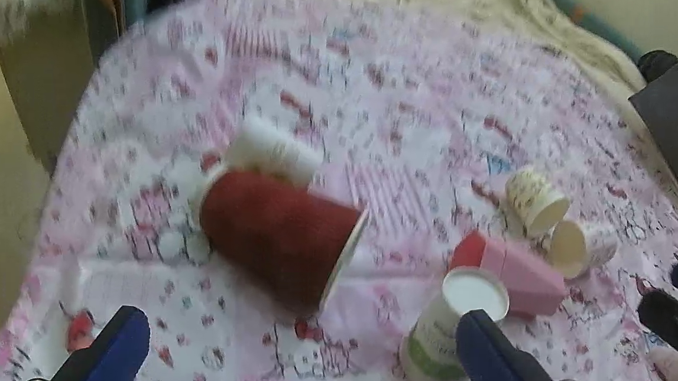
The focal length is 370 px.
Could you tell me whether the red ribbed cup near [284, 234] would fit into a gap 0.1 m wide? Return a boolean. true
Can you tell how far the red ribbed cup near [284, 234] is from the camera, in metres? 0.253 m
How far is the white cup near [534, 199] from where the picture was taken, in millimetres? 364 mm
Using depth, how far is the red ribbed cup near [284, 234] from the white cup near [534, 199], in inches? 12.1 in
